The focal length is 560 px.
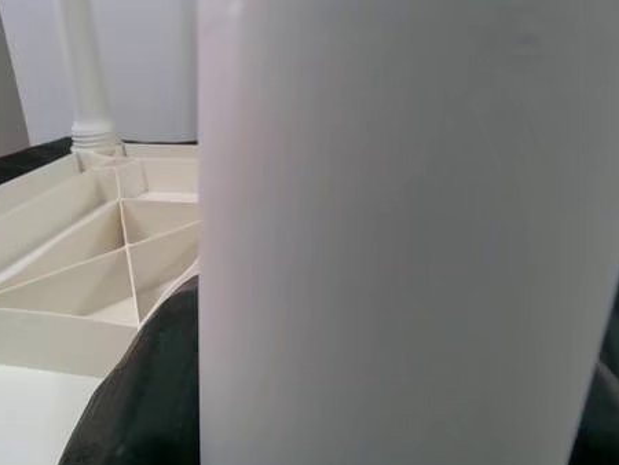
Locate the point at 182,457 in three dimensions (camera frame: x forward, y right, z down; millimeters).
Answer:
(56, -13, 23)

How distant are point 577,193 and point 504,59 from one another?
1.5 cm

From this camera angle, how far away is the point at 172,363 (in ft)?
0.21

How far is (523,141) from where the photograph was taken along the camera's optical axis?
0.05m

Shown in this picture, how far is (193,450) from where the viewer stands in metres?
0.06

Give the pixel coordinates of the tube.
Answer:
[429,229]

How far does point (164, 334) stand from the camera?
68 millimetres

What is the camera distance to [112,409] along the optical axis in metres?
0.06

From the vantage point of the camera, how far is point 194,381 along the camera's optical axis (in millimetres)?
60

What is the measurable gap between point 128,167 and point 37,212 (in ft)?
0.38

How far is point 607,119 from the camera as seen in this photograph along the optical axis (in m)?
0.05

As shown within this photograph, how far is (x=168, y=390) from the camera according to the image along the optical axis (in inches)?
2.36

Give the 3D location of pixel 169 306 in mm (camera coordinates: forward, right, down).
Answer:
(73, -18, 10)

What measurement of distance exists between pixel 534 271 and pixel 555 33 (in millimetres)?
21
